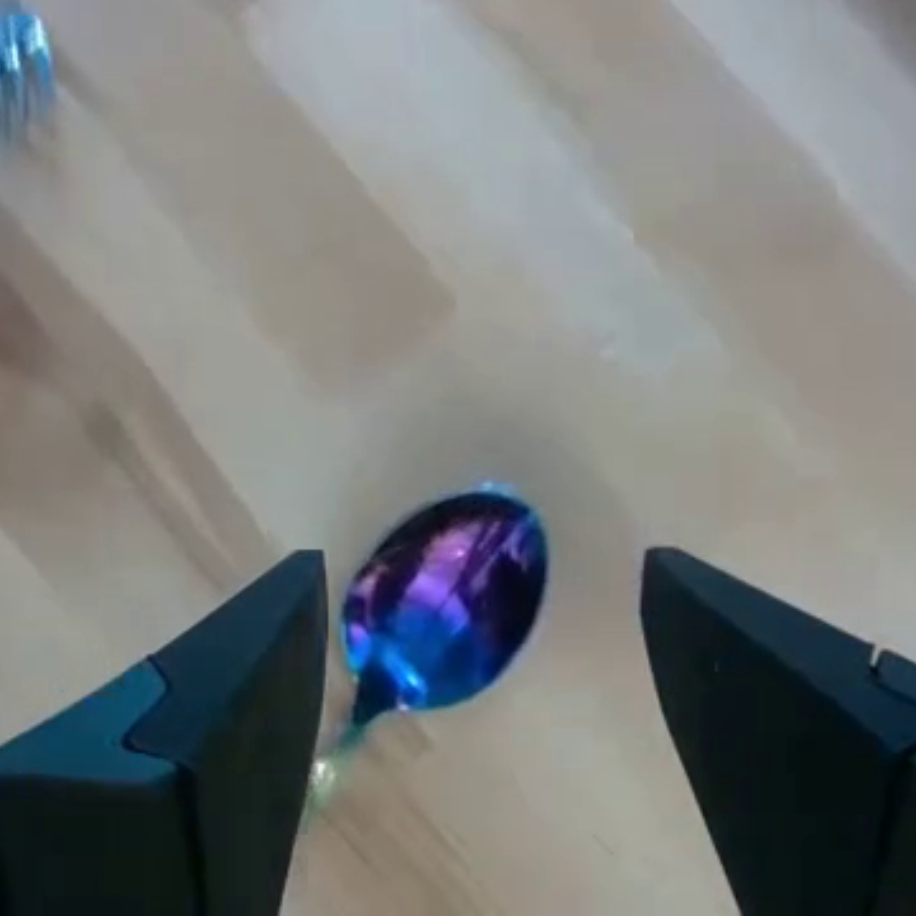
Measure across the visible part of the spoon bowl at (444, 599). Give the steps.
Real size ≈ 3.8 cm
Edges: (358, 571), (453, 703)
Size in pixels = √((453 − 358)² + (703 − 571)²) = 163 px
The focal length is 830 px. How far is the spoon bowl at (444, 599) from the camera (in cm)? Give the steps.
Distance from the camera = focal length × real size ÷ size in pixels = 830 × 3.8 ÷ 163 = 19.3 cm
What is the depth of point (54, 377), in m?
0.218
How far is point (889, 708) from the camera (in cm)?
6.4
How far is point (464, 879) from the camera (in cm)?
20.8
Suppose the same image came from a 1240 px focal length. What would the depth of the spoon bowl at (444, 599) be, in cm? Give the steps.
Distance from the camera = focal length × real size ÷ size in pixels = 1240 × 3.8 ÷ 163 = 28.9 cm
